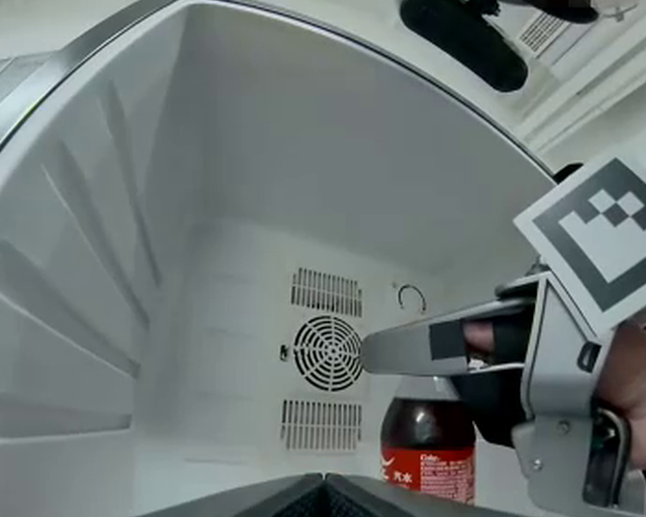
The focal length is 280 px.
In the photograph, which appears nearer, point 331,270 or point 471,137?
point 471,137

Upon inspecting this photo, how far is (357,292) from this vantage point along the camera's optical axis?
33.4cm

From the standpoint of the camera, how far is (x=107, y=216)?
117 mm

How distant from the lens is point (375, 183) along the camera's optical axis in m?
0.273

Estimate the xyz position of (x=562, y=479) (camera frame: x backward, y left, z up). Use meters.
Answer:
(-0.073, -0.107, -0.087)

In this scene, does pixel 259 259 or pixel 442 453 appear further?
pixel 259 259

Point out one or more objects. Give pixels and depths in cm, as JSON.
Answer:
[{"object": "bottle", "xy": [427, 456], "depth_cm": 12.0}]

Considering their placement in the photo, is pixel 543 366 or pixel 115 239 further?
pixel 115 239

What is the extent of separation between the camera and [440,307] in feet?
1.228

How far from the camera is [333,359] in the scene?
27.5 centimetres

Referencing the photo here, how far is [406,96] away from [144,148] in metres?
0.179

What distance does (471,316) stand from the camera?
0.126 m

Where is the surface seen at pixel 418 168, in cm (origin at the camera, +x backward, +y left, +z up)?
(-25.6, -8.6, 8.5)

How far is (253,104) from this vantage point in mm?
208

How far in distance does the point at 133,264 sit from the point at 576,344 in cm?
23.0

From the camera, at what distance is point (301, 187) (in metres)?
0.280

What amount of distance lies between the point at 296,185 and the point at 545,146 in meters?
2.243
